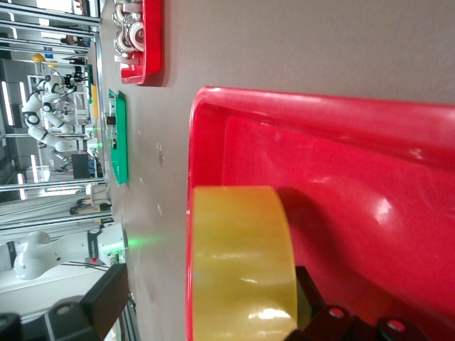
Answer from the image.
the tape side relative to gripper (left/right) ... Right.
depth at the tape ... 12.8 cm.
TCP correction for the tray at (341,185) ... Right: 7.2 cm / up: 5.4 cm.
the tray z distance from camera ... 14.9 cm.
